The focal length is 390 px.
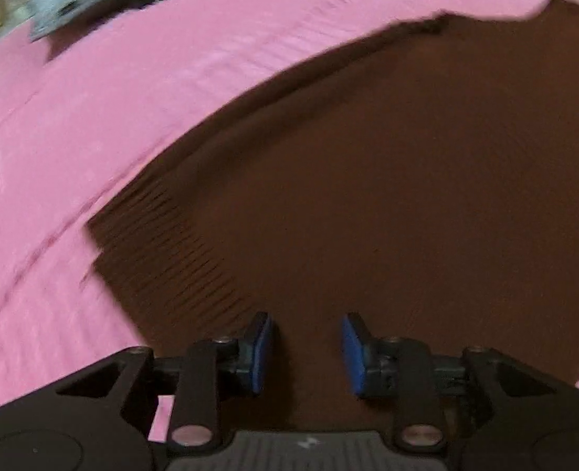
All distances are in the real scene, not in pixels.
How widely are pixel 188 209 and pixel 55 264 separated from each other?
110 millimetres

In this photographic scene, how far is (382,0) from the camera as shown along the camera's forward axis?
0.359 metres

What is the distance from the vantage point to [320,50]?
309mm

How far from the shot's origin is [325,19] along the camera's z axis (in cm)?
34.8

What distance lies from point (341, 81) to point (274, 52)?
0.368 feet

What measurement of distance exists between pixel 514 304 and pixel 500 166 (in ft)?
0.268

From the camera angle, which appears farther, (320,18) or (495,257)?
(320,18)

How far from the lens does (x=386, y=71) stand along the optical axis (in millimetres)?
245

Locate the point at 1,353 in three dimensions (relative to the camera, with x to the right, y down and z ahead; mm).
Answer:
(-191, 76, 200)

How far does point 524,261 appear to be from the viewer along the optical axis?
157 mm

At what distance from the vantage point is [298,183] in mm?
205

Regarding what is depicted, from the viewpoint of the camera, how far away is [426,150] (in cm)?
20.4

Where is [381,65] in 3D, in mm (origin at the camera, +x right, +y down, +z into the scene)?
(62, -117, 248)

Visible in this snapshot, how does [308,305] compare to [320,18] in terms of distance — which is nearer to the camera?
[308,305]

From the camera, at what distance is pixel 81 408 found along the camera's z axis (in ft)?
0.215

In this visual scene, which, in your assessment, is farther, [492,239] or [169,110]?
[169,110]

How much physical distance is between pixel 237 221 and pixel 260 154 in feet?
0.152

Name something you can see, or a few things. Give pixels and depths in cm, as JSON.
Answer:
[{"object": "pink bed cover", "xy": [25, 187], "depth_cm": 29.9}, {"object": "dark brown knit sweater", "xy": [419, 187], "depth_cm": 19.1}]
